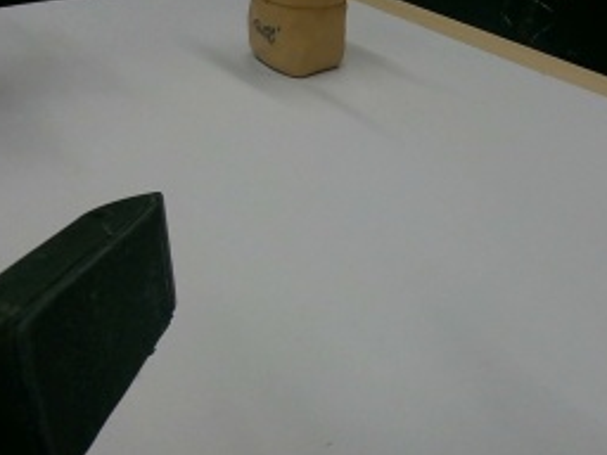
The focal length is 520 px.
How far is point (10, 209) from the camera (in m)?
0.26
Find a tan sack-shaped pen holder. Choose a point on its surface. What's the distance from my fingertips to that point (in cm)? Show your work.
Where the fingertips would meet: at (416, 209), depth ≈ 11.2 cm
Tan sack-shaped pen holder: at (297, 1), depth ≈ 37.9 cm
Forward = object depth − fingertip depth = 37.9 − 11.2 = 26.7 cm
Right of the fingertips ≈ -6.6 cm
Down from the fingertips ≈ -13.8 cm
Total distance = √(forward² + right² + down²) = √(26.7² + (-6.6)² + (-13.8)²) = 30.8 cm
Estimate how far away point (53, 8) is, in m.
0.50
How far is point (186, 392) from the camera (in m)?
0.19
